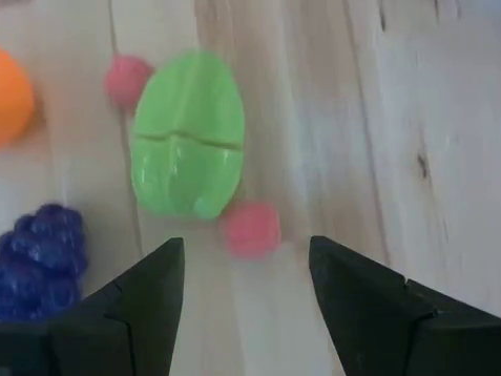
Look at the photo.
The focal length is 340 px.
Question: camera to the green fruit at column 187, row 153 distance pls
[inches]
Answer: 5.3 in

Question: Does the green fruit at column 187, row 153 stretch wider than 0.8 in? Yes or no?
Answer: yes

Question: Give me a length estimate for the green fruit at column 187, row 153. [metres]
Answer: 0.073 m

